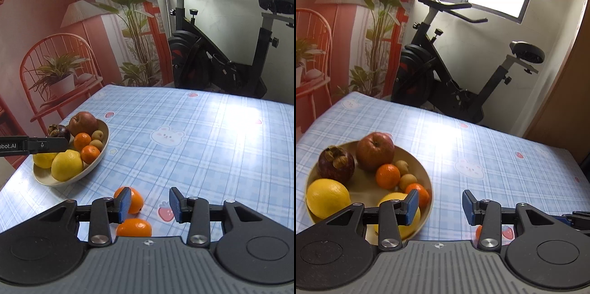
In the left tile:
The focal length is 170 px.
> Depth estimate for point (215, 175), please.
23.3 centimeters
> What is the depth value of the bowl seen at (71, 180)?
26.1 centimeters
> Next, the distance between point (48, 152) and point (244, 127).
32.5 centimeters
